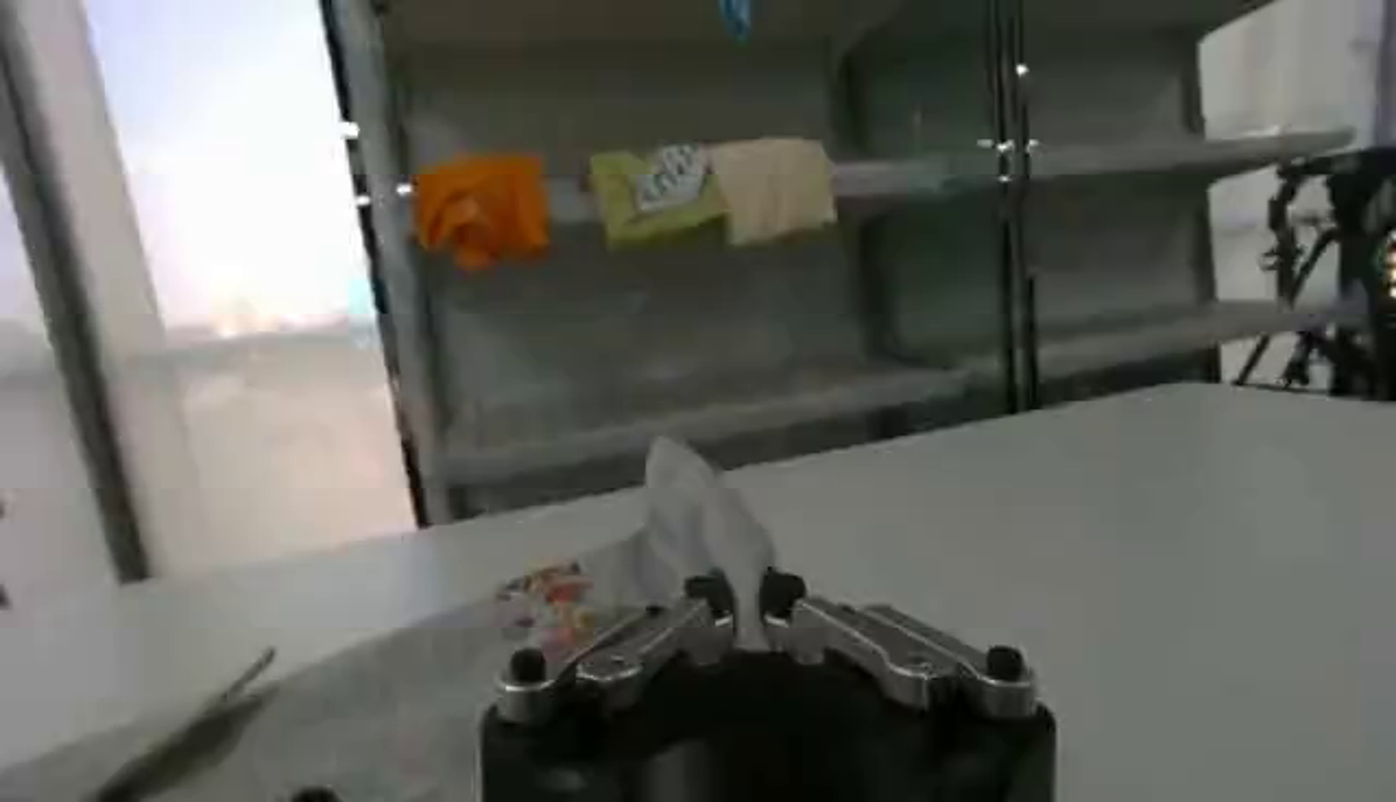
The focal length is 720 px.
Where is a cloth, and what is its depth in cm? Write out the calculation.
Pixel: (483, 197)
Opposite edges: (414, 219), (547, 207)
Apparent size = sqrt((547 - 414)^2 + (219 - 207)^2) = 134 px
Physical size: about 18.3 cm
Depth = focal length * physical size / apparent size = 720 * 18.3 / 134 = 98.3 cm
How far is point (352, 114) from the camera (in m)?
0.874
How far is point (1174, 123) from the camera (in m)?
1.900
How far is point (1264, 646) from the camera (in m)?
0.293
